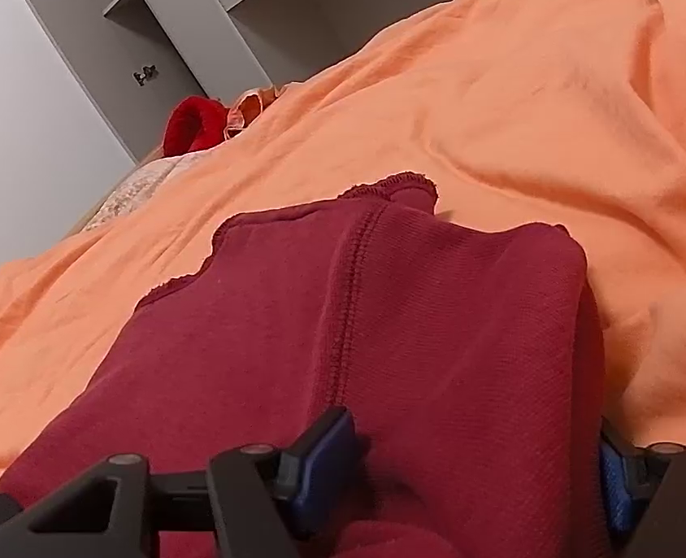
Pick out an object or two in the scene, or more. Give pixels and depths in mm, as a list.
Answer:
- garment (373, 334): 174 mm

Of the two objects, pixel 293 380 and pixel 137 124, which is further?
pixel 137 124

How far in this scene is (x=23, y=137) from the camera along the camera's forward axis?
1.86 m

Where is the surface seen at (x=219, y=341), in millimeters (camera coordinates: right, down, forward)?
(-45, 22, 218)

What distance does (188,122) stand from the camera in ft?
4.74

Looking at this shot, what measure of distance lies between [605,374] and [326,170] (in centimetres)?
31.9

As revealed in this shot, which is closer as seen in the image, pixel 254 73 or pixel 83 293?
pixel 83 293

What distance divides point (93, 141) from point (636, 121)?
2182mm

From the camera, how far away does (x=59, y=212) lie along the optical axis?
1942mm

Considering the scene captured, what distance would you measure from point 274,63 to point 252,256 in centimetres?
197.8

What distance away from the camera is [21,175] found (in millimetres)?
1842

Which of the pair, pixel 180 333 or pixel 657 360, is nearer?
pixel 657 360

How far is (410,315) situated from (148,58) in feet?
8.04

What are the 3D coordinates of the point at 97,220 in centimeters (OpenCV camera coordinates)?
(-48.7, -11.4, 112.4)

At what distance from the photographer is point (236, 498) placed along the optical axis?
0.09 meters

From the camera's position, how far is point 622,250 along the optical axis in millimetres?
185

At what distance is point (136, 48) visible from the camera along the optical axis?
88.75 inches

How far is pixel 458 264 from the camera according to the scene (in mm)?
172
